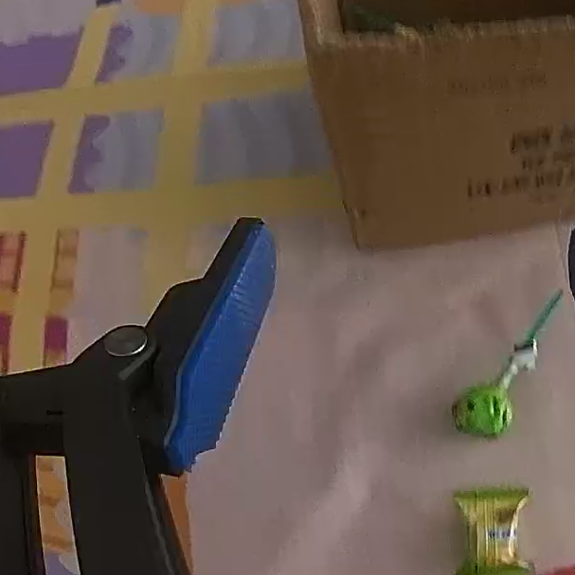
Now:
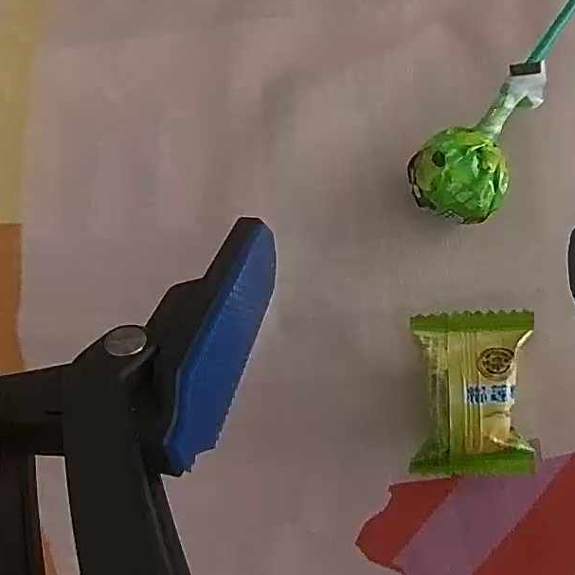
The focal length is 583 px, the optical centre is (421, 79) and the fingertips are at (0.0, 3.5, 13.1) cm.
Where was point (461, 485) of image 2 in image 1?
out of view
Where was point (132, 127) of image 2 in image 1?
[263, 380]
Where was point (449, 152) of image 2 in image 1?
[476, 400]
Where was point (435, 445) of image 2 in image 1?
[468, 564]
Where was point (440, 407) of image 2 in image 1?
[471, 543]
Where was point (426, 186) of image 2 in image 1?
[463, 419]
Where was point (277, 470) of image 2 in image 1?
out of view
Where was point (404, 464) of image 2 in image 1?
out of view
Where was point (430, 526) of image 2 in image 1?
out of view
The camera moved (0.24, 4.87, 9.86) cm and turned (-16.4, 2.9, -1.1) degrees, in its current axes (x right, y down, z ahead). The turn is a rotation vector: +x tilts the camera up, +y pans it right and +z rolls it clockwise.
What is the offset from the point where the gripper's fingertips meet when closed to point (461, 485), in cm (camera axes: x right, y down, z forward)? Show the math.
Match in image 1: out of view, so can't triangulate
Estimated depth: about 12.4 cm
Right of the camera: about 1.0 cm
Down from the camera: about 10.5 cm
Offset = (right, down, depth) - fingertips = (1.0, 10.5, 12.4) - (0.0, 3.5, 13.1) = (1.0, 7.0, -0.7) cm
Between the fingers? no
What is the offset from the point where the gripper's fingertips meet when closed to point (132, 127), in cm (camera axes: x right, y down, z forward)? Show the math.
Match in image 1: (263, 380)
Lens distortion: significant, but it mostly cancels in the depth
Without the rotation = (263, 380) rotated by (16.4, -2.9, 1.1) degrees = (244, 191)
Parallax in x = 244 - 132 = 112 px
Pixels from centre = 244 - 421 = -177 px
Depth = (focal length * move right - pixels from centre * move ahead) / parallax = (583 * 0.24 - (-177) * 9.86) / 112 = (139.92 - (-1745.22)) / 112 = 1885.14 / 112 = 16.8 cm
Right of the camera: about -9.1 cm
Down from the camera: about 1.5 cm
Offset = (right, down, depth) - fingertips = (-9.1, 1.5, 16.8) - (0.0, 3.5, 13.1) = (-9.1, -2.0, 3.7) cm
Between the fingers? no
